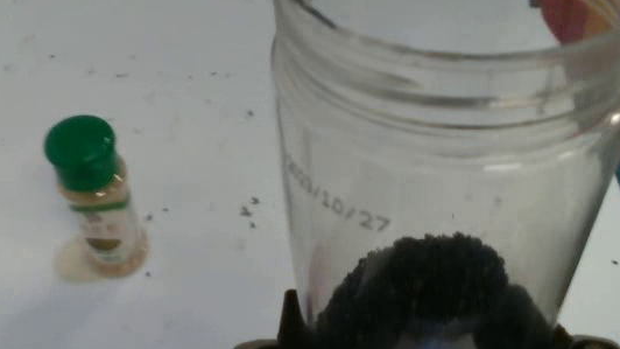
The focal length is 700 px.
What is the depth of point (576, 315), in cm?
39.1
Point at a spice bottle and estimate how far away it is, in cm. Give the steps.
Position in the image: (79, 144)
Edge pixels: (70, 207), (127, 184)
Apparent span = √((127 - 70)² + (207 - 184)²) = 61 px
True span ≈ 3.2 cm
Depth = focal length · true span / apparent span = 700 · 3.2 / 61 = 36.7 cm
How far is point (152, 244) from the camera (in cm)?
44.2
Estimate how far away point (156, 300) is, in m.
0.41
